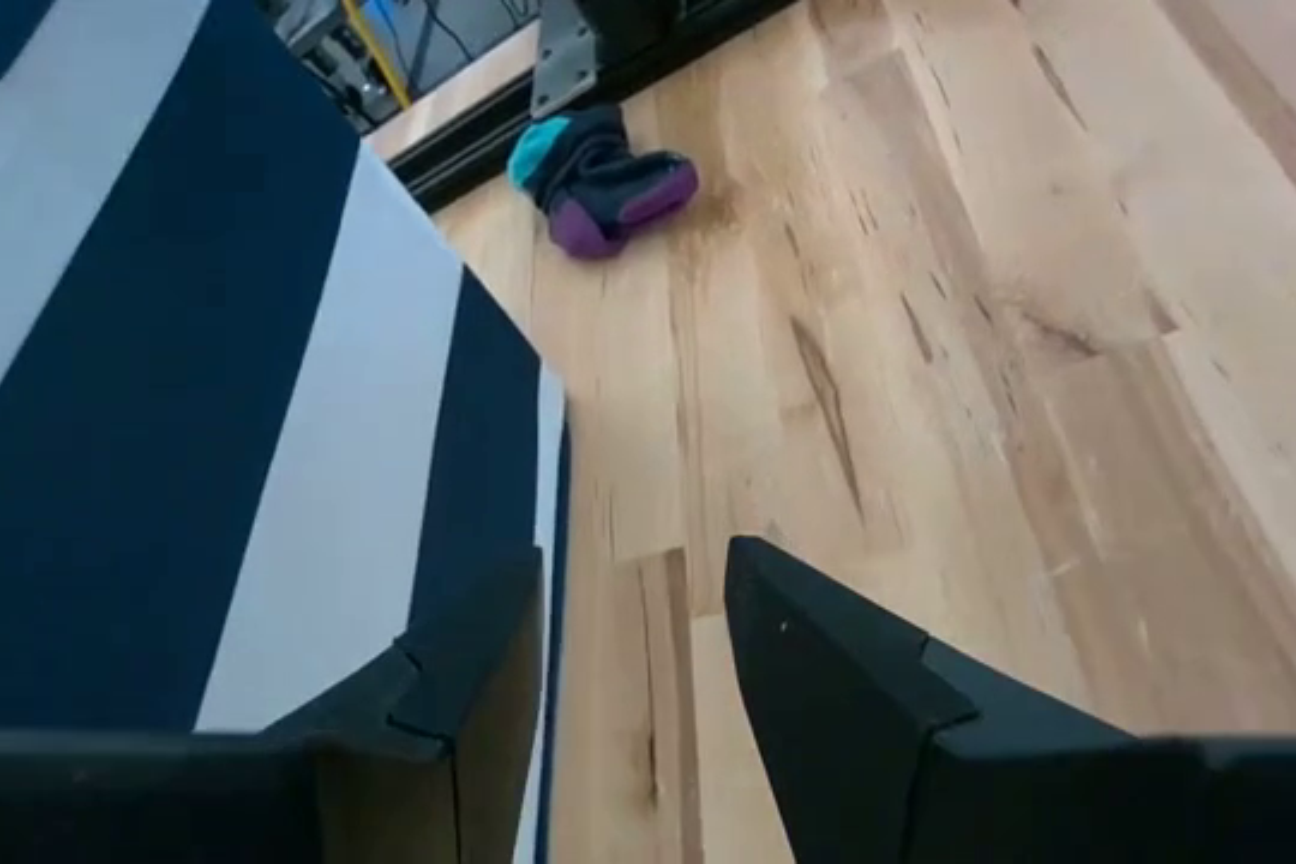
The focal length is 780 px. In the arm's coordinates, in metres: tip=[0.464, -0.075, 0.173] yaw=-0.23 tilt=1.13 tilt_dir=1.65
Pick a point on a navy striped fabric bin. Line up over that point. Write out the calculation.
Navy striped fabric bin: pixel (183, 404)
Where the gripper would land: (940, 824)
Offset right in the image ≈ -0.108 m
Offset up in the image ≈ 0.068 m
Image right, in the arm's axes = (cos(yaw), sin(yaw)) = (cos(-0.23), sin(-0.23)) = (0.974, -0.228)
Image up, in the arm's axes = (-sin(yaw), cos(yaw)) = (0.228, 0.974)
Move = offset right × image right + offset up × image up = -0.108 × (0.974, -0.228) + 0.068 × (0.228, 0.974) = (-0.090, 0.091) m
New position = tip + move = (0.464, -0.075) + (-0.090, 0.091) = (0.374, 0.016) m
Distance to move = √((-0.090)² + 0.091²) = 0.128 m
Lined up already (within 0.02 m)? 0.128 ≥ 0.02, so no
